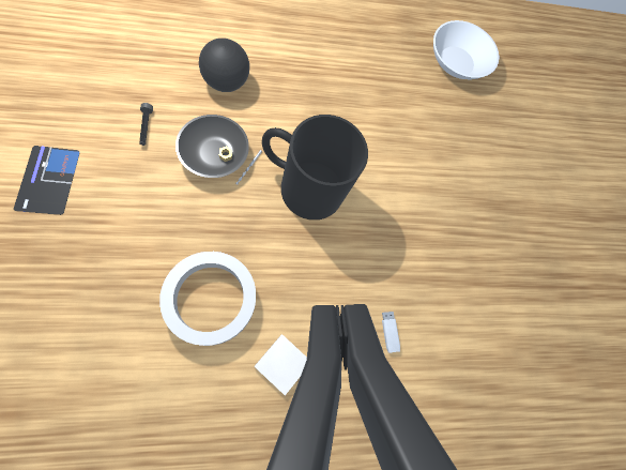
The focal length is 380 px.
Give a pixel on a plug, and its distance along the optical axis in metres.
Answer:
[391,332], 0.458 metres

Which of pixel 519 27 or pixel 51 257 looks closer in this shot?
pixel 51 257

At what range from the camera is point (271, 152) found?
0.463m

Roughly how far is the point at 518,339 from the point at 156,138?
21.19 inches

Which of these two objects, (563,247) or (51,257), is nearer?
(51,257)

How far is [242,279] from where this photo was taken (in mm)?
429

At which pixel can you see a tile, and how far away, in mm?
[281, 364], 426 mm

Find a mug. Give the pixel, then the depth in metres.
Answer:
(322, 160), 0.502 metres

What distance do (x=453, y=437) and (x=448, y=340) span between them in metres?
0.107

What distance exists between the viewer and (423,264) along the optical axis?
1.635ft

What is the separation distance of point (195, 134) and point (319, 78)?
0.674 feet

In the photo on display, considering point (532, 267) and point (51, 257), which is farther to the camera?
point (532, 267)

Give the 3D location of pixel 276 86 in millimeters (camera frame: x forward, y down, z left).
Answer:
(541, -217, 53)

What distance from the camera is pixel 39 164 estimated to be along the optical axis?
1.479 ft

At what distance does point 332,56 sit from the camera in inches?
22.57

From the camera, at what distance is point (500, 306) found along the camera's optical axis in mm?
500

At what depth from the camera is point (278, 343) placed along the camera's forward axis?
0.432 metres

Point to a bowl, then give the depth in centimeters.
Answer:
(208, 145), 49.2 centimeters

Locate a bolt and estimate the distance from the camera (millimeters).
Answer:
[147, 111], 484 millimeters

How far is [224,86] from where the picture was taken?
0.487 meters

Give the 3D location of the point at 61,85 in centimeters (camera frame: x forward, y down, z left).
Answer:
(48.6, -19.7, 33.0)

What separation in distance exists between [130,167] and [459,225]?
44.5 cm
